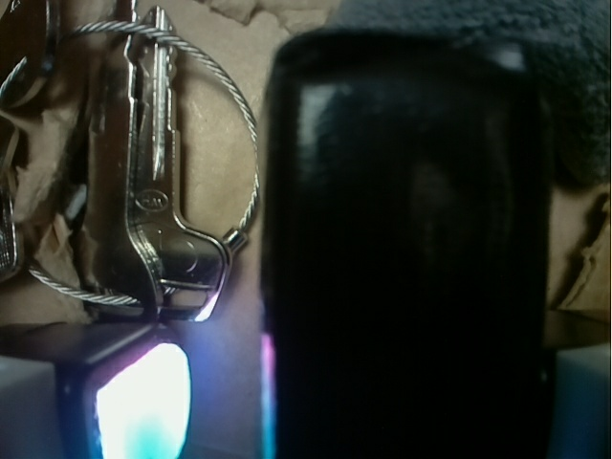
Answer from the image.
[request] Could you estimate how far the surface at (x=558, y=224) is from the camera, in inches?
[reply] About 2.4 in from the camera.
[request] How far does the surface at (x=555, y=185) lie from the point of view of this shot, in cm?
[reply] About 6.0 cm.
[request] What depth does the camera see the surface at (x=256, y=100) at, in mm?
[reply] Looks like 63 mm.
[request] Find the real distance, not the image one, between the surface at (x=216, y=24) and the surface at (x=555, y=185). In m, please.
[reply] Roughly 0.076 m in a straight line.
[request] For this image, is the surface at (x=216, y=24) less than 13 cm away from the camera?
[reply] yes
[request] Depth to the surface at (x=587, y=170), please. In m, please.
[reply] I'd say 0.051 m.
